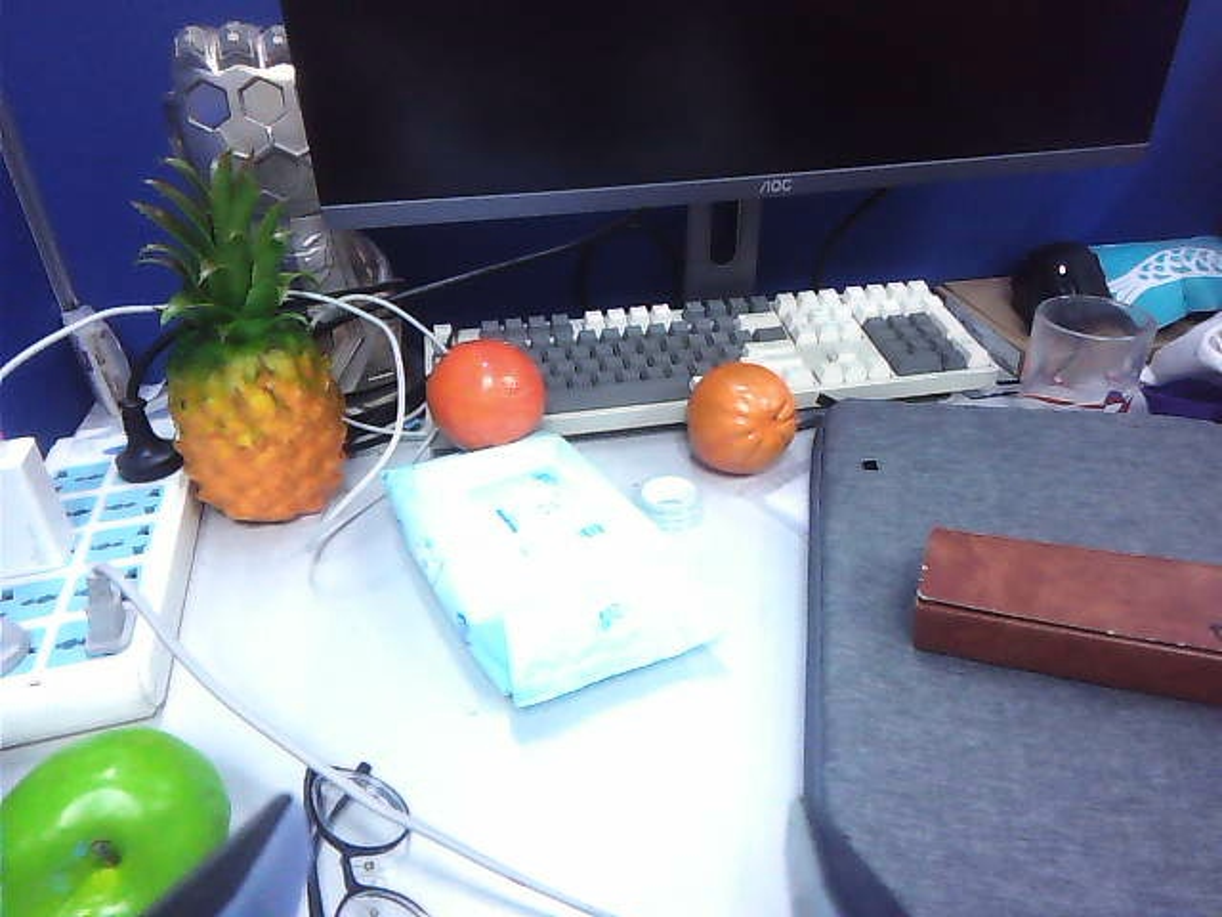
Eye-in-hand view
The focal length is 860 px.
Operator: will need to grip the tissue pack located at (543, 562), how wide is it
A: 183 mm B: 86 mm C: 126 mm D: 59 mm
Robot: C
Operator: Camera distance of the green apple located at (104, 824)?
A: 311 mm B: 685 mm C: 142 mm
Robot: A
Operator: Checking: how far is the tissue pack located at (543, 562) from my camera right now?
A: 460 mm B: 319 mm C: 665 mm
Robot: A
